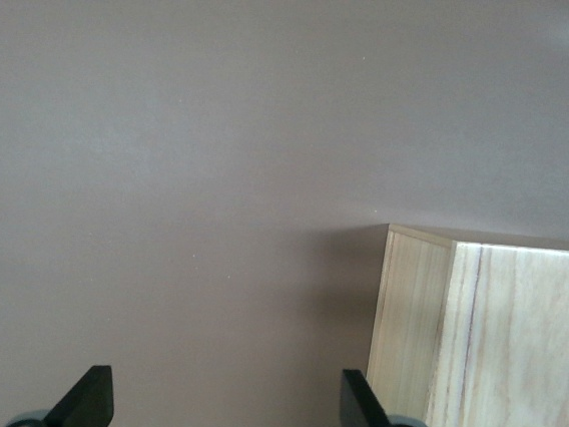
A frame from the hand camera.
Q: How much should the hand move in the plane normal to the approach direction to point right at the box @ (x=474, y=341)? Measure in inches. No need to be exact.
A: 10 inches to the right / 3 inches down
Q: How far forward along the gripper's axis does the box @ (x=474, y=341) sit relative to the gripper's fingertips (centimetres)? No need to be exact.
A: 26 centimetres
